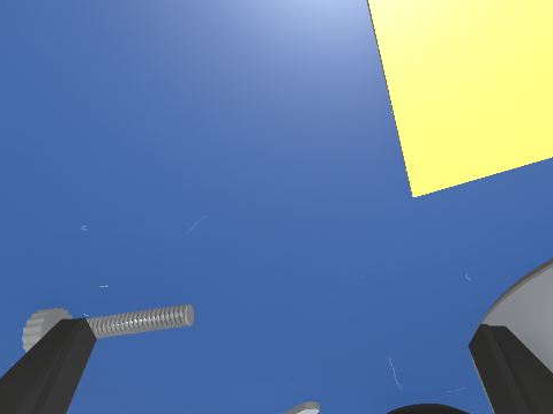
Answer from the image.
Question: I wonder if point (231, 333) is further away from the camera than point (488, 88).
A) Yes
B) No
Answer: A

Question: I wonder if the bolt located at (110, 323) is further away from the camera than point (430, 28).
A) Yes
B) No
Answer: A

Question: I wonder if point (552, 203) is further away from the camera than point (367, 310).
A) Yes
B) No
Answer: B

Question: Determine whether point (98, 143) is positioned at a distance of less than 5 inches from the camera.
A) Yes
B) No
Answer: A

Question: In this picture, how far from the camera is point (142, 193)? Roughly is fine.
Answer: 4 inches

